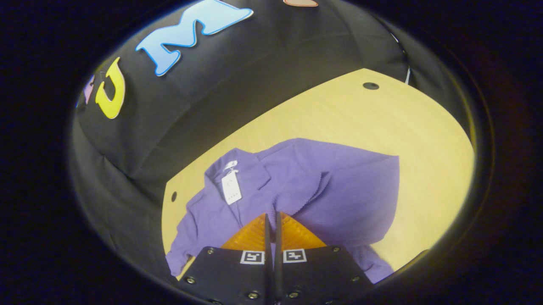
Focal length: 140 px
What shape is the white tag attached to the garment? The white tag is roughly rectangular.
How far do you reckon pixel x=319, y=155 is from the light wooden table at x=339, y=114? 6.0 inches
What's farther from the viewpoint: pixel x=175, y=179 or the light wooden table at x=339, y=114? pixel x=175, y=179
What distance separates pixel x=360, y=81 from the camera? 13.0 inches
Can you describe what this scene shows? A purple collared garment with a white tag lies on a light wood-coloured table, with a gripper that has orange fingers reaching in from the bottom. Behind the table is dark fabric with large colourful letters on it. The view is rounded, with black around the edges.
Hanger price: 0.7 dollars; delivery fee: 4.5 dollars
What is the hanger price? The hanger price is 0.7 dollars.
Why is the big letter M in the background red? The letter M isn't red; it is light blue.
